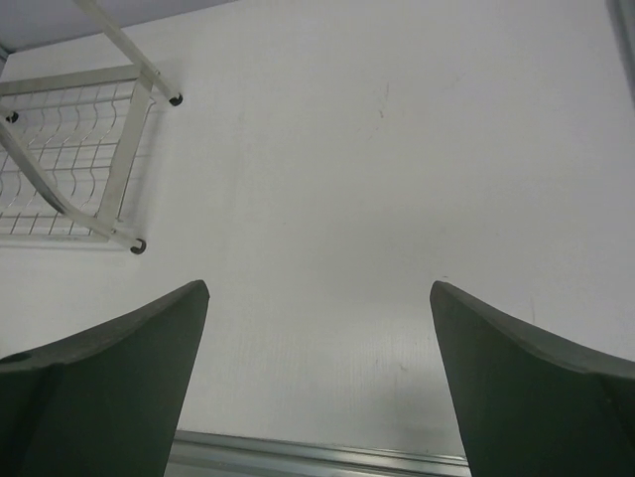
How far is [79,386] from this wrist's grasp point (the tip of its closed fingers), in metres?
0.089

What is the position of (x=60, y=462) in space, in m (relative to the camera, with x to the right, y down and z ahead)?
(-0.048, 0.041, 0.072)

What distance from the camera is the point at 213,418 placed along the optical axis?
1.484 feet

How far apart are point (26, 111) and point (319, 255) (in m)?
0.677

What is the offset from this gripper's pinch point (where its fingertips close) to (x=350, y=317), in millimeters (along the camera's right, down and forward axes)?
(38, 68, 301)

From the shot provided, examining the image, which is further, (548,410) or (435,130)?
(435,130)

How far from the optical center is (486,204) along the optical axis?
0.453 metres

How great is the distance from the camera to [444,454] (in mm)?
380

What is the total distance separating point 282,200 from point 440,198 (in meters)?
0.206

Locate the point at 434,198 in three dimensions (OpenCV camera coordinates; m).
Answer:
(0.141, -0.056, 0.473)

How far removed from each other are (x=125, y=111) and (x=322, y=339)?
53.3 centimetres

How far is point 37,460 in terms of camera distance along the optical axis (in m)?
0.066

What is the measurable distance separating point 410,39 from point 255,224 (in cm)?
35.6

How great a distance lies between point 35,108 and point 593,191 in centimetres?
90.7

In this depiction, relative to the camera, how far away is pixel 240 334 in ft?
1.573

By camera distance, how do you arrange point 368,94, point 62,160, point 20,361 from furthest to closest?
1. point 62,160
2. point 368,94
3. point 20,361

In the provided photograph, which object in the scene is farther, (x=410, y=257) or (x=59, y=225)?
(x=59, y=225)

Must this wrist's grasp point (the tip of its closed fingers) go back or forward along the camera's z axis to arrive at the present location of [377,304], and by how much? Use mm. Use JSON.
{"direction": "forward", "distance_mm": 298}

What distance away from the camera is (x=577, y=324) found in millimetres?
388

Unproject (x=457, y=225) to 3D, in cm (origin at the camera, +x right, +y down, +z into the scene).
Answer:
(16.3, -2.2, 45.4)

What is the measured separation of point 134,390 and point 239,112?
0.572 m

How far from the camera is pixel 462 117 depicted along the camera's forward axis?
1.642ft

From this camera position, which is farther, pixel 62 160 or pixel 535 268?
pixel 62 160

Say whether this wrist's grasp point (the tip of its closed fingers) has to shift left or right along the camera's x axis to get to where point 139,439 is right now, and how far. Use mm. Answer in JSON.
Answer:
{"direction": "left", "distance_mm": 44}

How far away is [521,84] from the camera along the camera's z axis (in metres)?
0.495

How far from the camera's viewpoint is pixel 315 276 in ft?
1.572

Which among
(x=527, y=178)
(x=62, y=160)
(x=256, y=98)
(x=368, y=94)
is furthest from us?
(x=62, y=160)
